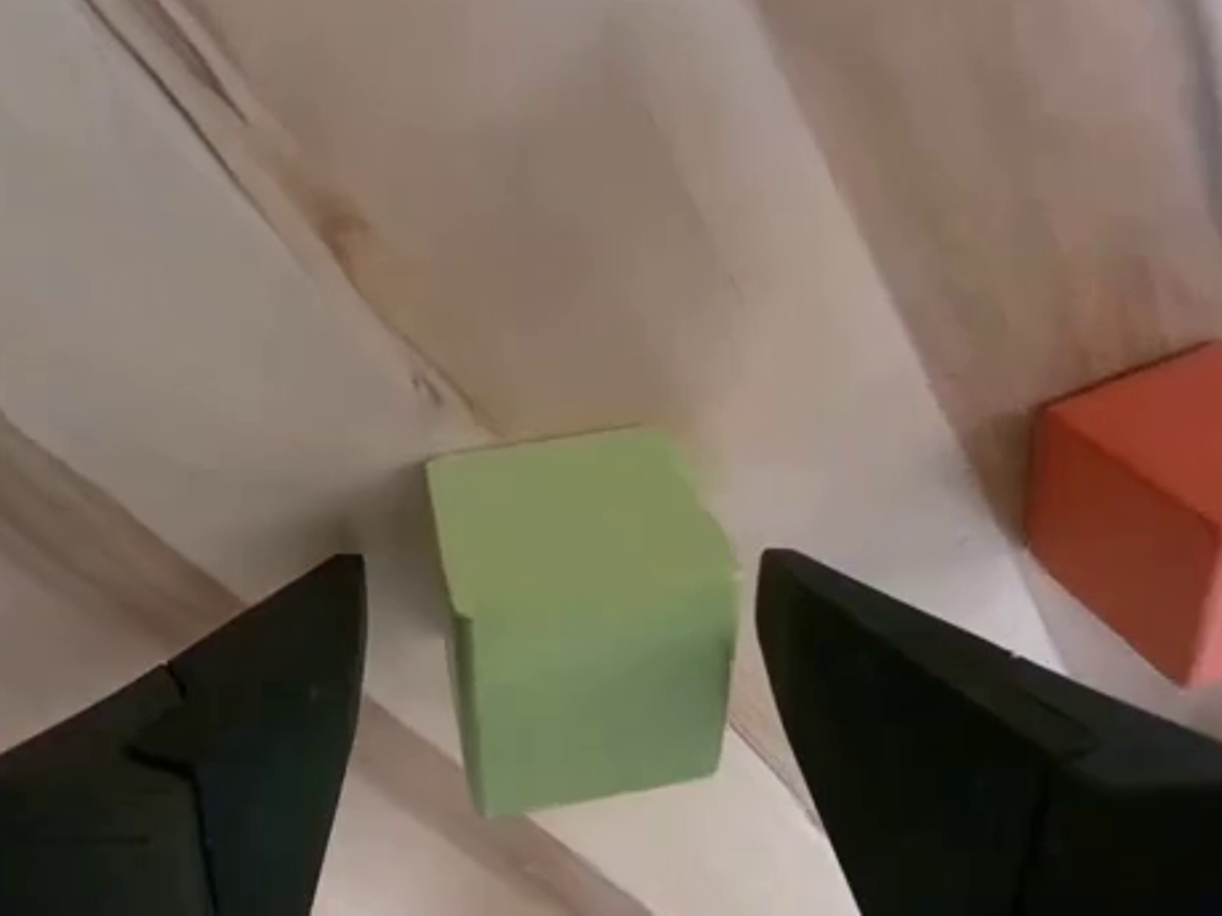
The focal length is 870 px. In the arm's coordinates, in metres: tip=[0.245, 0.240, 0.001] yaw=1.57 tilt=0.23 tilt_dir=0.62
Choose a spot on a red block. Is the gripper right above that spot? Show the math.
Red block: at (1194, 501)
Spot straight below the gripper: (574, 586)
Gap right in the picture: about 0.070 m
Gap up in the picture: about 0.015 m
Picture right, in the arm's axes = (cos(yaw), sin(yaw)) = (cos(1.57), sin(1.57)) = (0.001, 1.000)
Picture up, in the arm's axes = (-sin(yaw), cos(yaw)) = (-1.000, 0.001)
Move = gap right * picture right + gap up * picture up = 0.070 * (0.001, 1.000) + 0.015 * (-1.000, 0.001) = (-0.015, 0.070) m
Goal = tip + move = (0.245, 0.240) + (-0.015, 0.070) = (0.230, 0.310) m
Distance to move = sqrt((-0.015)^2 + 0.070^2) = 0.072 m
Lined up (within 0.02 m)? 0.072 >= 0.02, so no
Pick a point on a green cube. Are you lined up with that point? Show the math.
Green cube: at (581, 611)
Spot straight below the gripper: (574, 586)
Gap right in the picture: about -0.004 m
Gap up in the picture: about 0.014 m (measured parallel to the ground, though from here the point appears below the landing spot)
Picture right, in the arm's axes = (cos(yaw), sin(yaw)) = (cos(1.57), sin(1.57)) = (0.001, 1.000)
Picture up, in the arm's axes = (-sin(yaw), cos(yaw)) = (-1.000, 0.001)
Move = gap right * picture right + gap up * picture up = -0.004 * (0.001, 1.000) + 0.014 * (-1.000, 0.001) = (-0.014, -0.004) m
Goal = tip + move = (0.245, 0.240) + (-0.014, -0.004) = (0.231, 0.236) m
Distance to move = sqrt((-0.014)^2 + (-0.004)^2) = 0.015 m
Lined up (within 0.02 m)? 0.015 < 0.02, so yes
